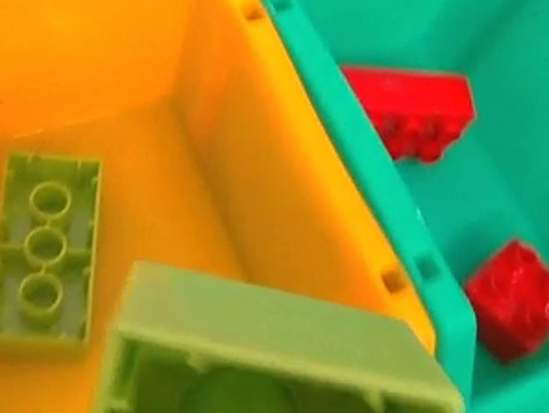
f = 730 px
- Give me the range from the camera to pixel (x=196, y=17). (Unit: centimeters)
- Approximately 23.4 cm.
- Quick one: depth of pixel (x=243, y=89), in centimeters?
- It's about 22.3 cm away.
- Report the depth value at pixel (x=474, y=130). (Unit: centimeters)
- I'd say 31.5 cm.
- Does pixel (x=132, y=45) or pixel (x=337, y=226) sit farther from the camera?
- Pixel (x=132, y=45) is deeper.
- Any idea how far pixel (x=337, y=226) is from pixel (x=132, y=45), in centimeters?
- Around 9.8 cm, point to point.
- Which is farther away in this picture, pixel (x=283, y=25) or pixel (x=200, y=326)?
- The more distant is pixel (x=283, y=25).
